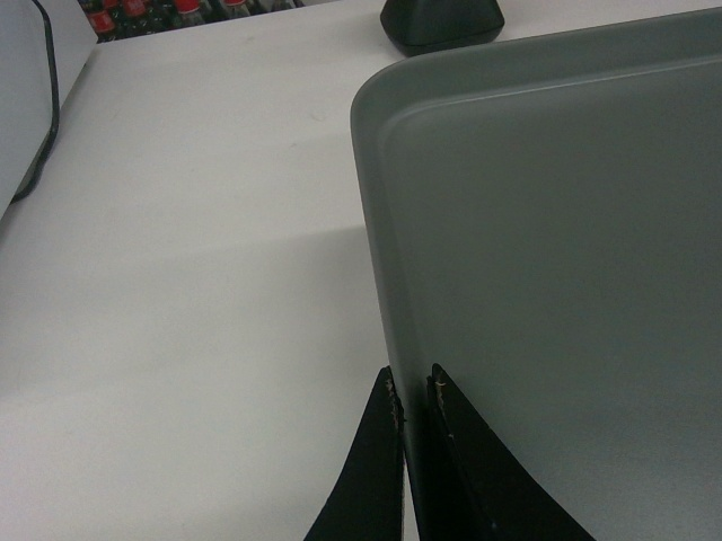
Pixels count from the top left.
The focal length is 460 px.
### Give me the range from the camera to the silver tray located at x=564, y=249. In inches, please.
That's 4.9in.

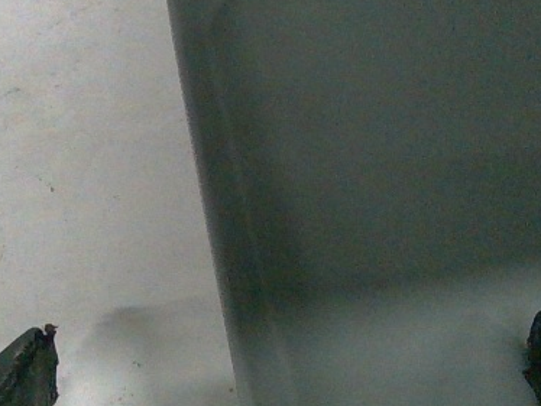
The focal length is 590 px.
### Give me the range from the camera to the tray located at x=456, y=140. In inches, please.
That's 5.5in.

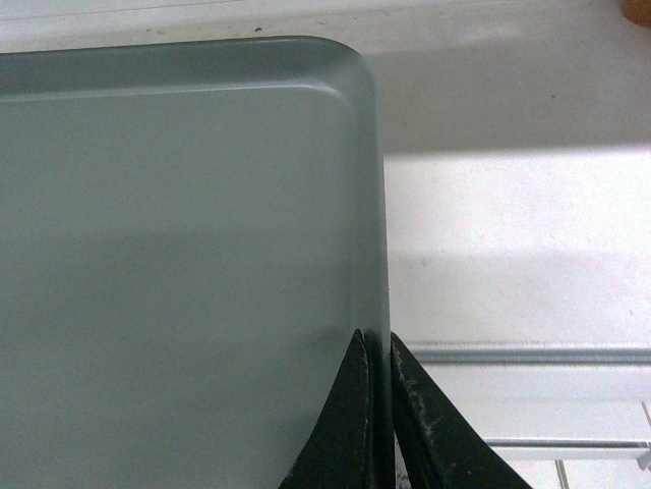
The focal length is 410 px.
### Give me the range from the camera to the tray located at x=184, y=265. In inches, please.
That's 4.8in.

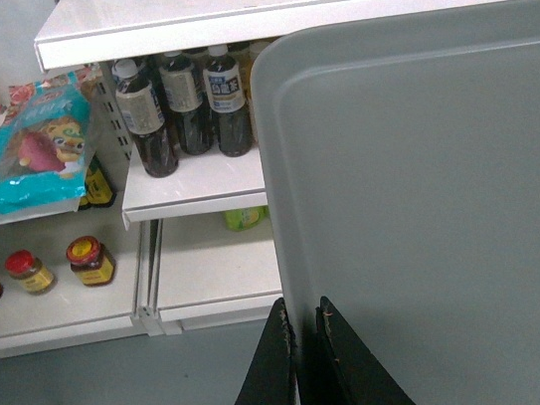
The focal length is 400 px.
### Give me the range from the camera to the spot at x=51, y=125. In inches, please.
That's 29.2in.

